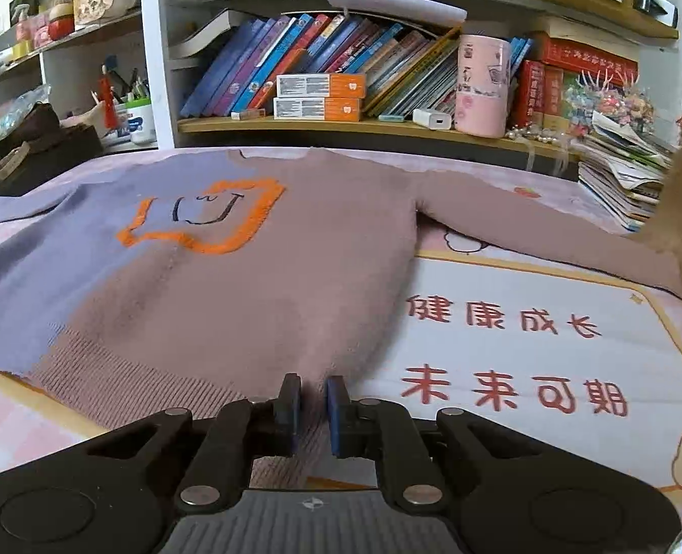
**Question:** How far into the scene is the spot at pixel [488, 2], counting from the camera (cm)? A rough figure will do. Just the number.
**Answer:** 52

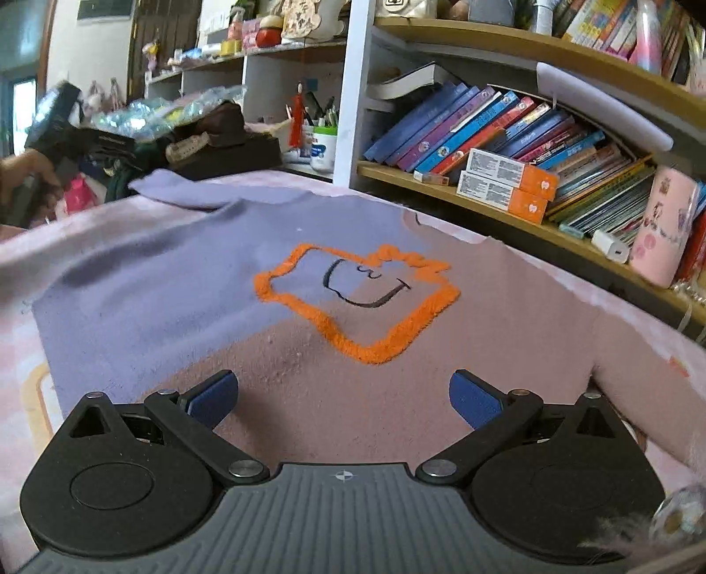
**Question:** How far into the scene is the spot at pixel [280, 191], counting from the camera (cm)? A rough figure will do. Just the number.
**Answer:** 48

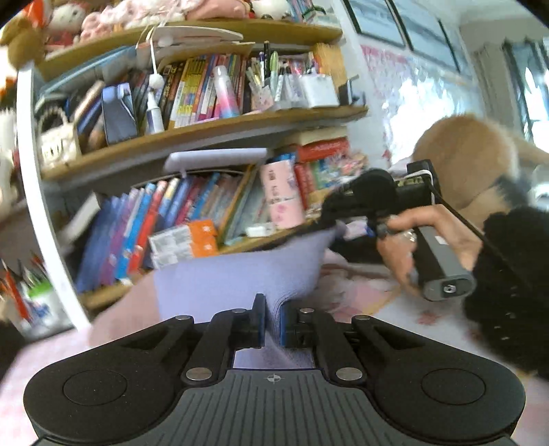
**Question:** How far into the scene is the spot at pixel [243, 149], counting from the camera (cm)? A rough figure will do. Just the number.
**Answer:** 52

